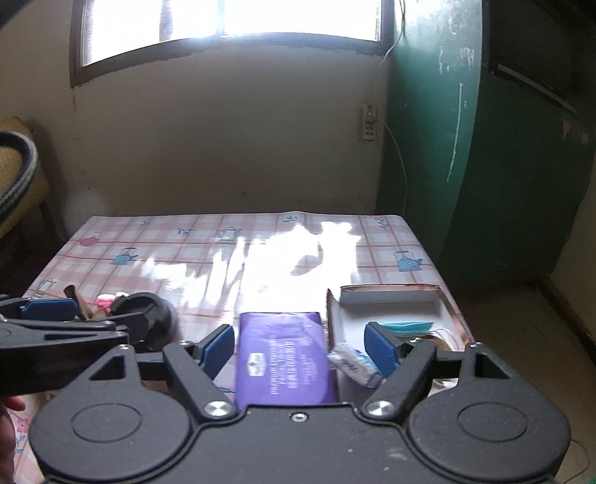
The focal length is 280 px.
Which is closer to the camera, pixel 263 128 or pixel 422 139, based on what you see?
pixel 422 139

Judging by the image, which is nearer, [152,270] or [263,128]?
[152,270]

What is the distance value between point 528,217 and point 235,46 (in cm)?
118.0

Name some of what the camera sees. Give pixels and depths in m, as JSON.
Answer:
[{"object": "blue face mask", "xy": [408, 327], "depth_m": 0.323}, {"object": "open cardboard box", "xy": [391, 297], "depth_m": 0.387}, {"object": "small white tissue pack", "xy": [352, 367], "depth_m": 0.242}, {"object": "purple packet", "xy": [285, 357], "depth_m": 0.245}]

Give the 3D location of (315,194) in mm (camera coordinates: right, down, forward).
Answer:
(63, -288, 1175)

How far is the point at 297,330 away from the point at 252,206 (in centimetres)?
96.6

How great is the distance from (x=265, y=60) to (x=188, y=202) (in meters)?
0.666

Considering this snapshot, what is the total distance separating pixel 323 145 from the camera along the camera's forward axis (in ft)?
3.424

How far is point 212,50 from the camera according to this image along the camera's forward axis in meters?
0.760

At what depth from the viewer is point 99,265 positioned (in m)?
0.448

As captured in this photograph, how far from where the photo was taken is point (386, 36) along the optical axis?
79.6cm

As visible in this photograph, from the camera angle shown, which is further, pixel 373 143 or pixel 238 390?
pixel 373 143

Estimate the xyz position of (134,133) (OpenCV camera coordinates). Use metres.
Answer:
(-0.671, -0.513, 0.879)

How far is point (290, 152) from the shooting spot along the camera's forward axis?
104.5 centimetres

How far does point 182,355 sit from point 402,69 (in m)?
1.075

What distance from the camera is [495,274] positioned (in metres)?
0.813

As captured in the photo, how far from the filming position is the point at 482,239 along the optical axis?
2.329 ft

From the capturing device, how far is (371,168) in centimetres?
112.8
